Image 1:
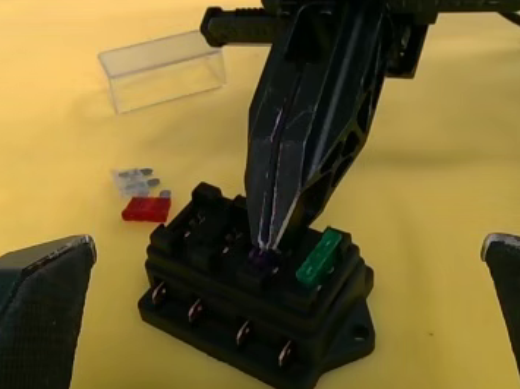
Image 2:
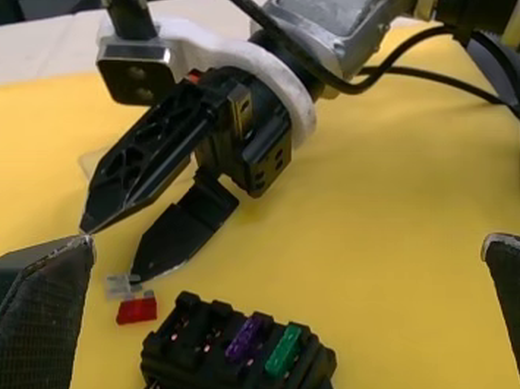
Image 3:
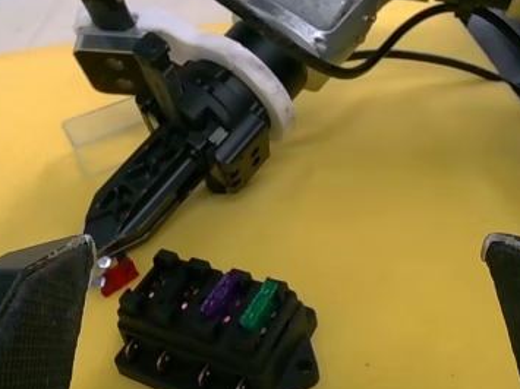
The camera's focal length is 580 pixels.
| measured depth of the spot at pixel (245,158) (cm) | 27.4 |
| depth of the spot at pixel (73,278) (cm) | 9.4 |
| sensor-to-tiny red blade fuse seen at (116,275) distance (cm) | 25.6 |
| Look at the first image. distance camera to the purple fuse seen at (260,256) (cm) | 17.0 |
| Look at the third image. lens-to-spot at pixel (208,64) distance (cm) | 27.3 |
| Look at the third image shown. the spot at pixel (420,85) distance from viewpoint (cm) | 35.9 |
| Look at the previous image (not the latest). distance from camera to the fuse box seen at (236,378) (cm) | 19.4 |
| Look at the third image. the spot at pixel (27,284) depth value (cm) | 7.4 |
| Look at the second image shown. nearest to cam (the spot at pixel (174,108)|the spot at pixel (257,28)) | spot at pixel (174,108) |
